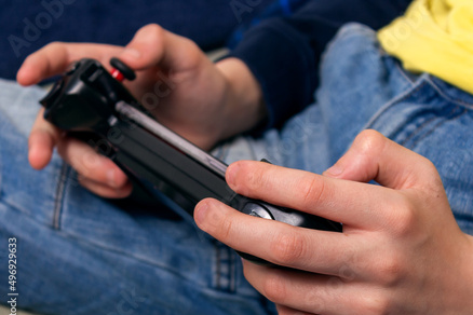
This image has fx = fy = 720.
What's the distance to the spot at 161,177 from the camera position?
Answer: 29.0 cm
Compute the depth of the black game controller at 150,145 in camera coordinates.
Answer: 29.7 cm
How far back from the lens is the spot at 14,131?
Answer: 34.4 cm
how far is it the black game controller at 150,145 to the spot at 457,62
Answer: 14.0 cm
Is the spot at 457,62 in front of the spot at 228,63, as seen from the camera? Yes or no?
Answer: yes
